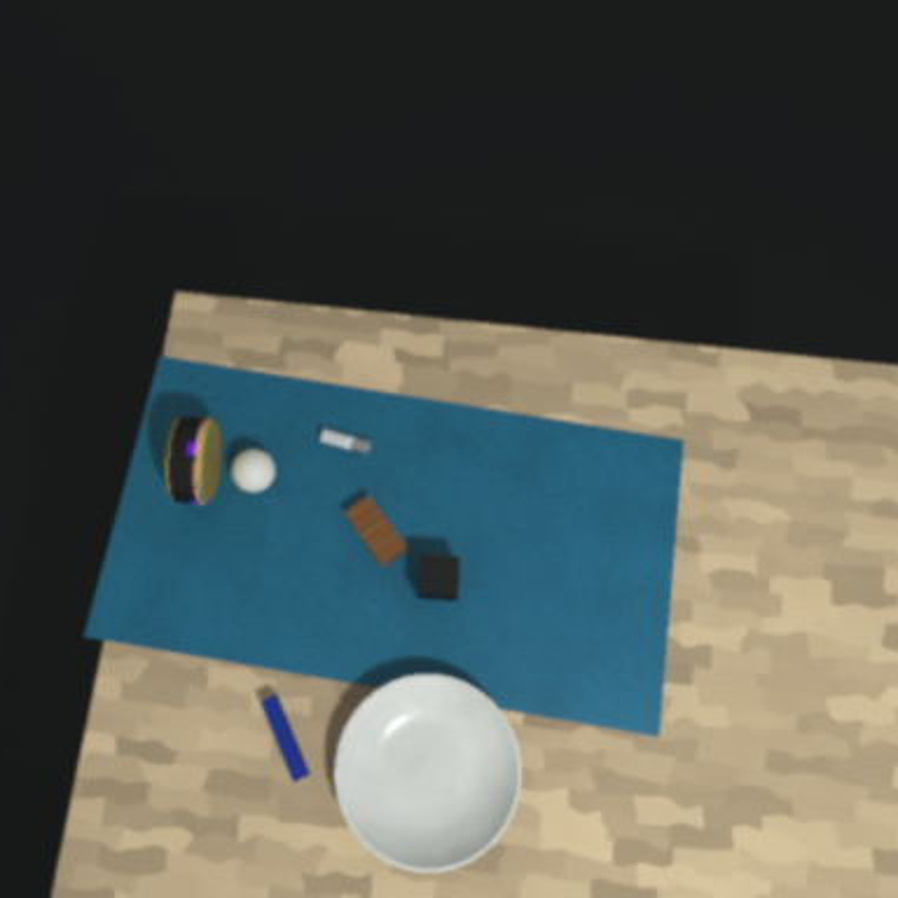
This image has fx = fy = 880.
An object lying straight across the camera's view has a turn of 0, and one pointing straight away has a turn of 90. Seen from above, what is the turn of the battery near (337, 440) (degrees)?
16
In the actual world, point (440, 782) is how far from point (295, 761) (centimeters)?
13.5
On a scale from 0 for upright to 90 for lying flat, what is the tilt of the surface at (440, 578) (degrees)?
90
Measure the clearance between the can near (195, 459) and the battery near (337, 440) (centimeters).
10.0
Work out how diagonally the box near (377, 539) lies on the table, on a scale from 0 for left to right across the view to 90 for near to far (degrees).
54
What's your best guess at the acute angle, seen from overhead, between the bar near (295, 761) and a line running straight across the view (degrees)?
64
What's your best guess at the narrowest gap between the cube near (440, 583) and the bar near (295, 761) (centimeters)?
16.2
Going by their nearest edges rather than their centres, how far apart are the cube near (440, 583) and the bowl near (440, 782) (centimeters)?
7.2
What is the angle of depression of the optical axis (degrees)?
73
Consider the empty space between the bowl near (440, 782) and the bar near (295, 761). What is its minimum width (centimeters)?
2.8
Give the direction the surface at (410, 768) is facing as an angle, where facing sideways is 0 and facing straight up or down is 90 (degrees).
90
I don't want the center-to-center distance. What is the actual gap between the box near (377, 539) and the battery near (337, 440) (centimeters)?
4.5
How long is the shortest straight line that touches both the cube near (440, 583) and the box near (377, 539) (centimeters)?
1.6
